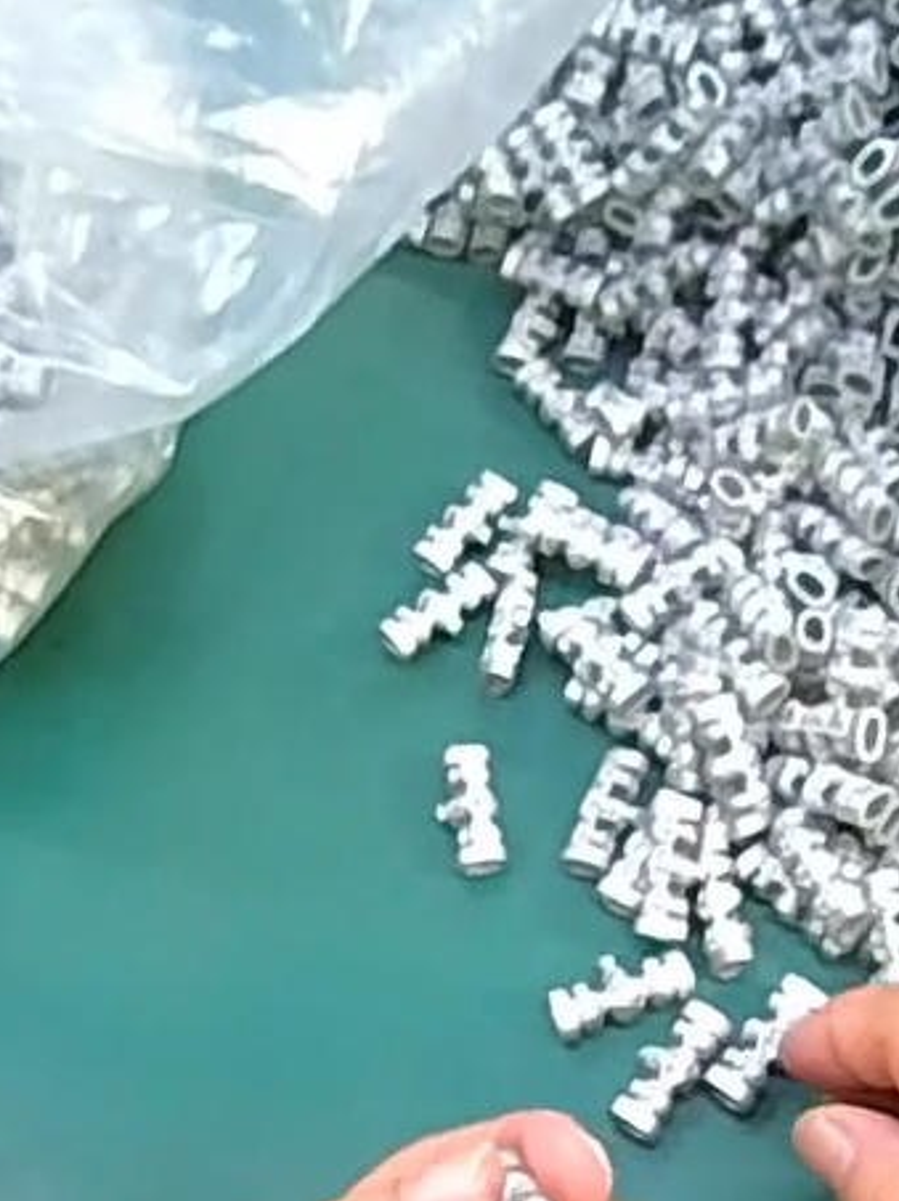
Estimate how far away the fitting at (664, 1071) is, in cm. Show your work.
Endpoints: (714, 1005), (621, 1132)
Real size ≈ 3.2 cm
Size in the image = √((714 − 621)² + (1132 − 1005)²) = 157 px
Focal length ≈ 1610 px
Distance = focal length × real size / size in the image = 1610 × 3.2 / 157 = 32.8 cm
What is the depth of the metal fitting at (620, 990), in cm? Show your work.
Endpoints: (547, 1015), (690, 960)
Real size ≈ 3.2 cm
Size in the image = √((690 − 547)² + (1015 − 960)²) = 153 px
Distance = focal length × real size / size in the image = 1610 × 3.2 / 153 = 33.7 cm
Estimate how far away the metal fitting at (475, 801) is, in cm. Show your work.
Endpoints: (457, 743), (478, 877)
Real size ≈ 3.0 cm
Size in the image = √((478 − 457)² + (877 − 743)²) = 136 px
Distance = focal length × real size / size in the image = 1610 × 3.0 / 136 = 35.5 cm
